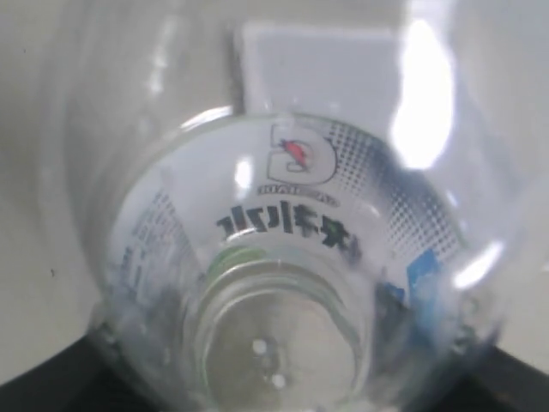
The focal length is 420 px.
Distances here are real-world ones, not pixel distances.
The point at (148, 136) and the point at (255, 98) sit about 77 mm from each other.
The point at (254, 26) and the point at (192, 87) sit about 76 mm from each other.
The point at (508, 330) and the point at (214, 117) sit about 217 mm from each other.
